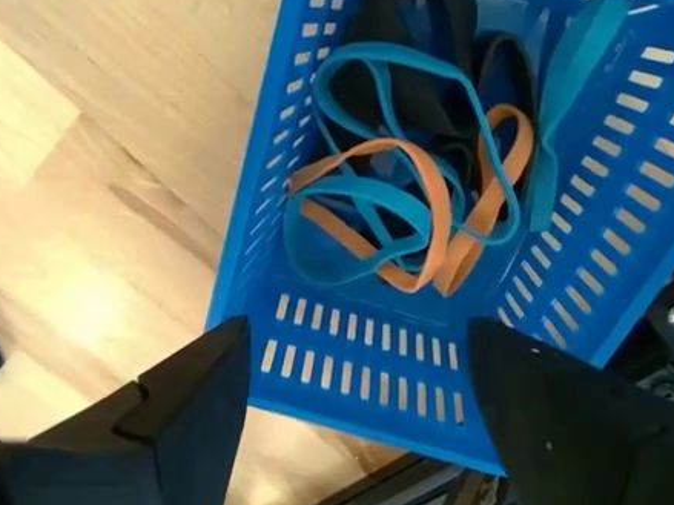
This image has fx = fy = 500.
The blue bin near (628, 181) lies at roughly 15cm from the camera.
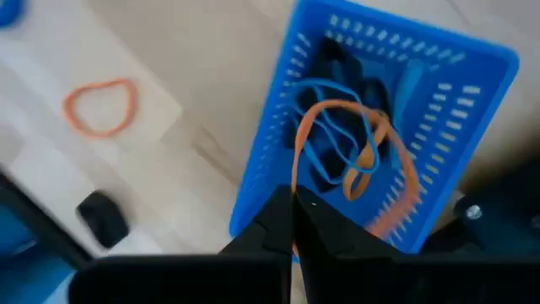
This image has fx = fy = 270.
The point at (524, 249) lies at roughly 18cm from the camera.
